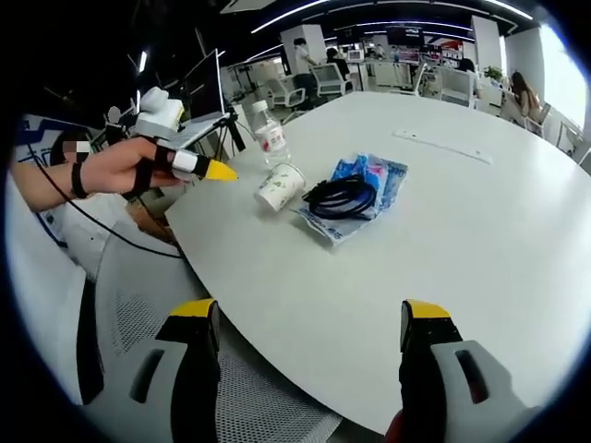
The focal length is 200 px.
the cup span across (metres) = 0.058
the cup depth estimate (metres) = 0.333
